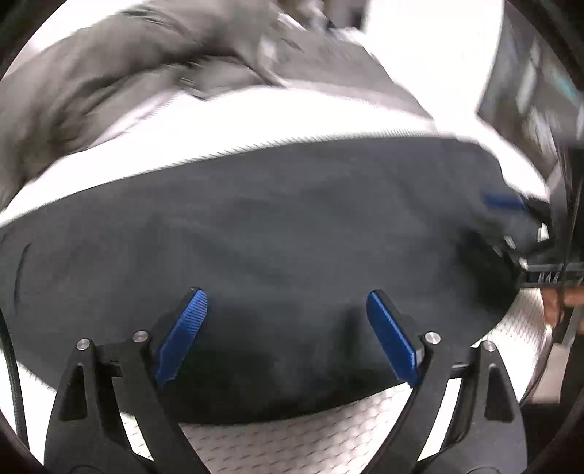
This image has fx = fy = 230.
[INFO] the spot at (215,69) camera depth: 50.2 cm.
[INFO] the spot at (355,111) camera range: 54.5 cm.
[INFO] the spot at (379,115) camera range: 54.1 cm.
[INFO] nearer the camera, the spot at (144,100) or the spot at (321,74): The spot at (144,100).
